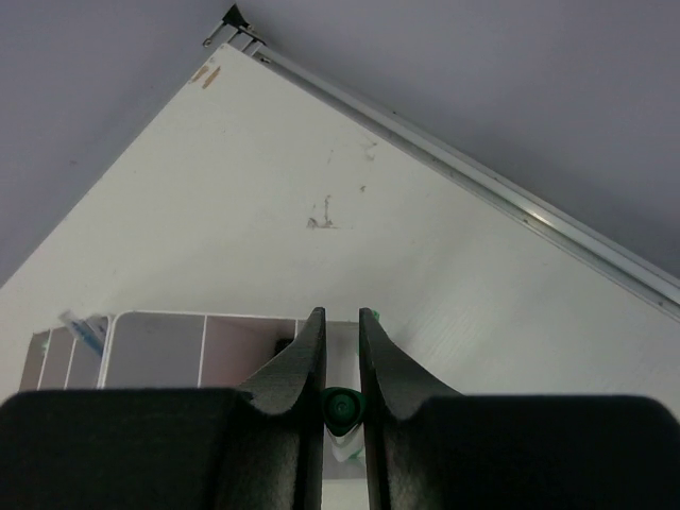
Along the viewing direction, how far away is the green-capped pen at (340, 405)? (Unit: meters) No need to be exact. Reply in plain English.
That's 0.10 meters.
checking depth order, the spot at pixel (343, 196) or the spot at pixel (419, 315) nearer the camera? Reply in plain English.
I'd say the spot at pixel (419, 315).
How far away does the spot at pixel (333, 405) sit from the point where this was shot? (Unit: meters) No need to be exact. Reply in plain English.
Maybe 0.10 meters.
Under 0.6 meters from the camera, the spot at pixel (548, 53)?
Yep.
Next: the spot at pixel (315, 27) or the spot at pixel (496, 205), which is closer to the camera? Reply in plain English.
The spot at pixel (496, 205) is closer.
